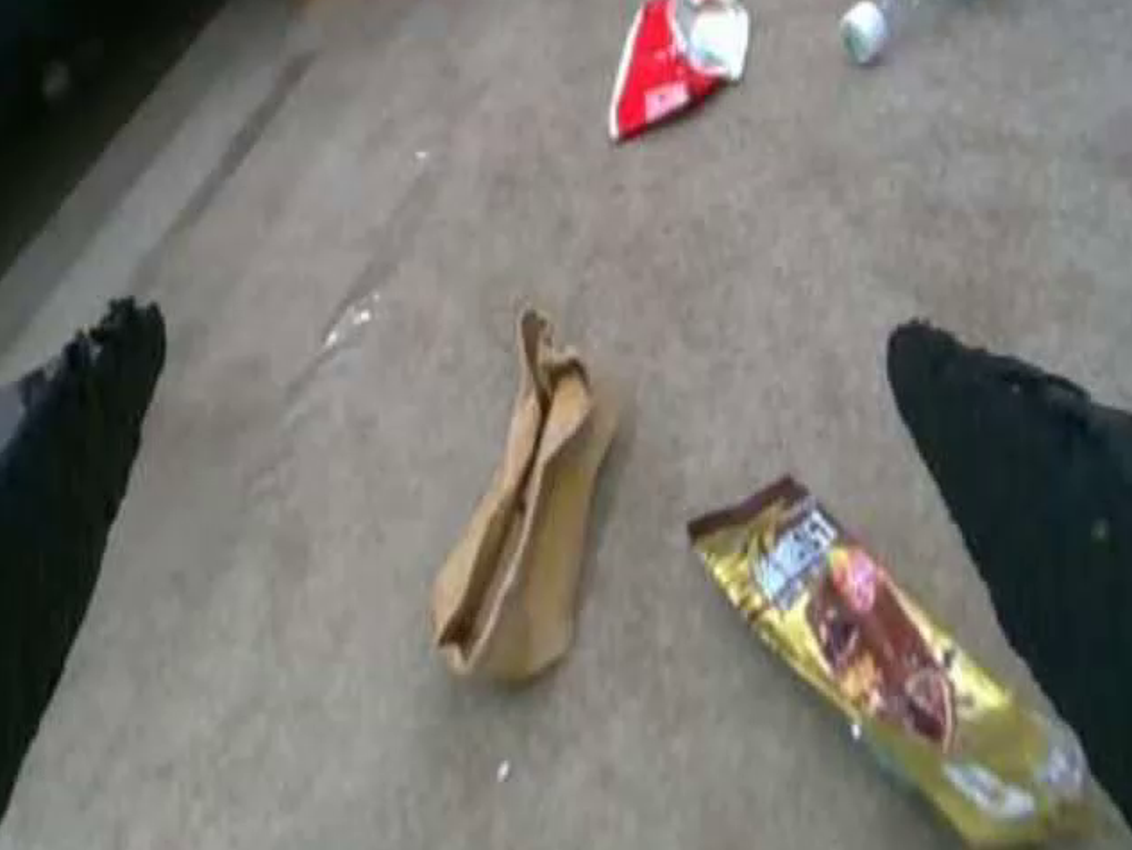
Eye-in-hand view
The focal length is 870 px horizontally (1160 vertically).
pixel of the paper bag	(526,525)
